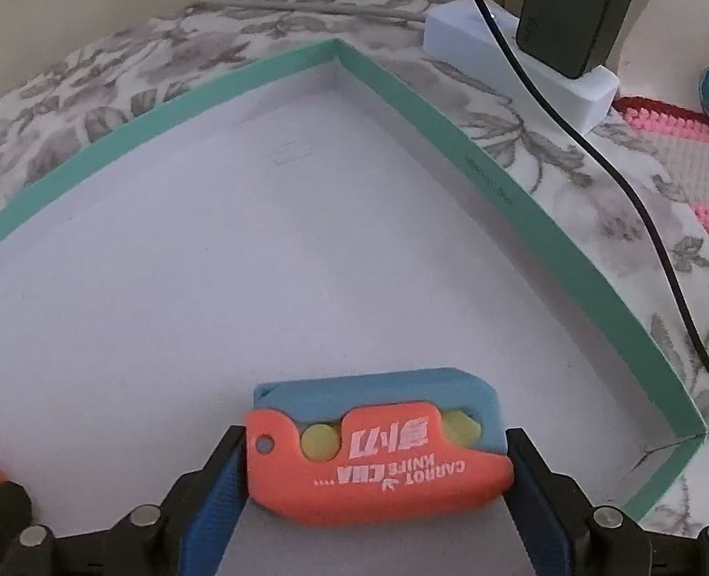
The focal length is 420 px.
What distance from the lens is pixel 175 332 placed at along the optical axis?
0.141 meters

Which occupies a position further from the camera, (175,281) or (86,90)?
(86,90)

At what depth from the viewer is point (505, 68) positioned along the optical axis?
7.54 inches

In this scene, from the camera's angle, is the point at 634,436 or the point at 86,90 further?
the point at 86,90

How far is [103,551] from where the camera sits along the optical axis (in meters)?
0.049

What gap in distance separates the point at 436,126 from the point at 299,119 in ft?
0.236

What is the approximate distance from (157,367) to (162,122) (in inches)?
4.45

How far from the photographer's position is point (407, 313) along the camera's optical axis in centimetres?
14.0

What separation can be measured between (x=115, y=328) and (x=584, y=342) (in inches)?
6.79

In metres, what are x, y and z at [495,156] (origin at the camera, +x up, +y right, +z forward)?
(0.061, 0.064, 0.179)

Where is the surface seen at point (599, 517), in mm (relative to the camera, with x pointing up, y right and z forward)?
(-40, 43, 56)

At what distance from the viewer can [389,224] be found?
0.519 feet

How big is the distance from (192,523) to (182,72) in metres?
0.265

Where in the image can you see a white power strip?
(522, 60)

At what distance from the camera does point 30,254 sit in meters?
0.165

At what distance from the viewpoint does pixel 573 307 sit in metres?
0.128

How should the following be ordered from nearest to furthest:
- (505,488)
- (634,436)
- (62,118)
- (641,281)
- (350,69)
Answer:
(505,488) < (634,436) < (641,281) < (350,69) < (62,118)

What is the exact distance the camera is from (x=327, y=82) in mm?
197
